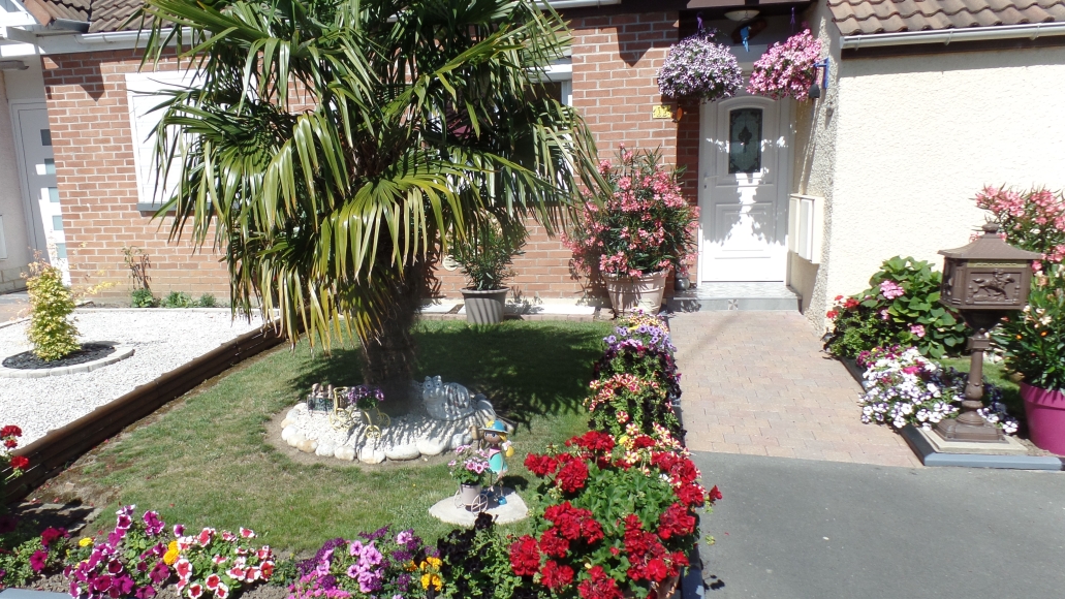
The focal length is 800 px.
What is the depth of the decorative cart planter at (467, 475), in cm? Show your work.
Endpoints: (471, 446), (466, 510)
Actual span ≈ 35.9 cm
Apparent span = √((471 - 466)² + (510 - 446)²) = 64 px
Depth = focal length × actual span / apparent span = 800 × 35.9 / 64 = 448.8 cm
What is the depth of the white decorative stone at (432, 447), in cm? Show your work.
Endpoints: (415, 443), (448, 441)
Actual span ≈ 22.6 cm
Apparent span = √((448 - 415)² + (443 - 441)²) = 33 px
Depth = focal length × actual span / apparent span = 800 × 22.6 / 33 = 547.9 cm
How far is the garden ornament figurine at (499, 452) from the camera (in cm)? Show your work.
Endpoints: (490, 422), (505, 475)
Actual span ≈ 34.1 cm
Apparent span = √((505 - 490)² + (475 - 422)²) = 55 px
Depth = focal length × actual span / apparent span = 800 × 34.1 / 55 = 496.0 cm
